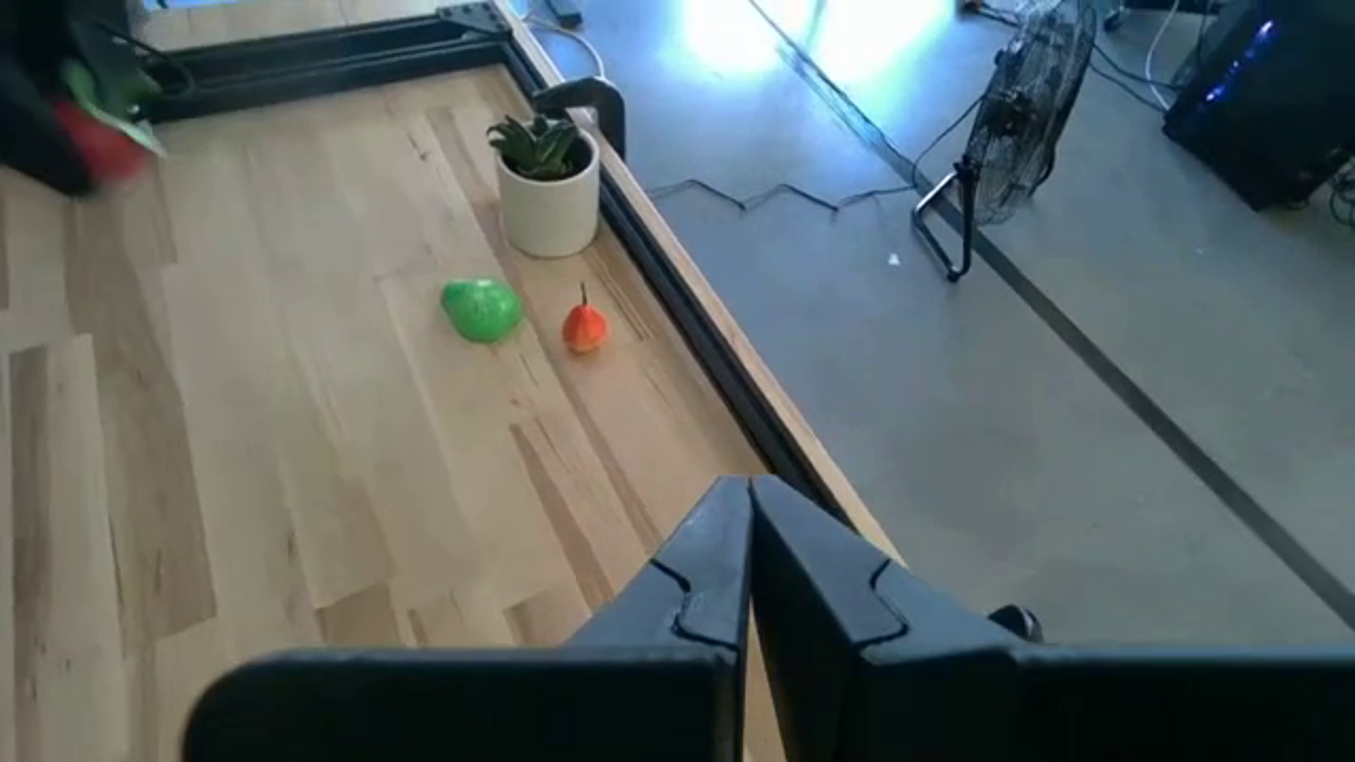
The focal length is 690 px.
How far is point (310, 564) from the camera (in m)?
0.383
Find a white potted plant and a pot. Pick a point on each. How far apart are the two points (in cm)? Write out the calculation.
White potted plant: pixel (547, 149), depth ≈ 49.3 cm
Pot: pixel (547, 210), depth ≈ 50.0 cm
Offset across the image ≈ 4.3 cm
Depth offset = 50.0 - 49.3 = 0.7 cm
Distance = √(offset across the image² + depth offset²) = √(4.3² + 0.7²) = 4.4 cm
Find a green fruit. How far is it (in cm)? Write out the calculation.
Pixel: (481, 305)
Opposite edges: (445, 311), (521, 311)
Size in pixels = 521 - 445 = 76 px
Actual size ≈ 5.3 cm
Depth = focal length · actual size / size in pixels = 690 · 5.3 / 76 = 48.1 cm
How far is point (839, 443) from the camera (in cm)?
151.0
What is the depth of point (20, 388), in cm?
42.3
